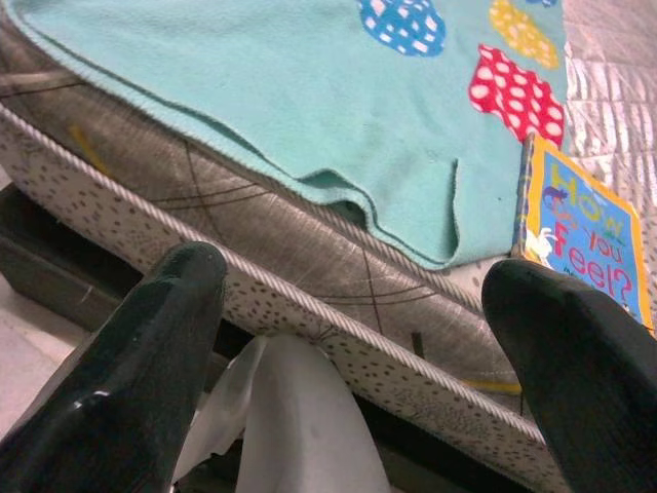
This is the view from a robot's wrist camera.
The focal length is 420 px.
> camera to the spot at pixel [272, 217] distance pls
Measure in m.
0.291m
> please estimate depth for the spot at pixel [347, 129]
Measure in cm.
33.6cm
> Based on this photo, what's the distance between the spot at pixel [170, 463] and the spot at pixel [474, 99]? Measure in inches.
18.5in
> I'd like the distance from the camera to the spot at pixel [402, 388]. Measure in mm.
350mm
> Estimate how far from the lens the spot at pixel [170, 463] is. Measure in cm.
7.2cm
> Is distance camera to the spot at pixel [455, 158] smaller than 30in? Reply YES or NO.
YES
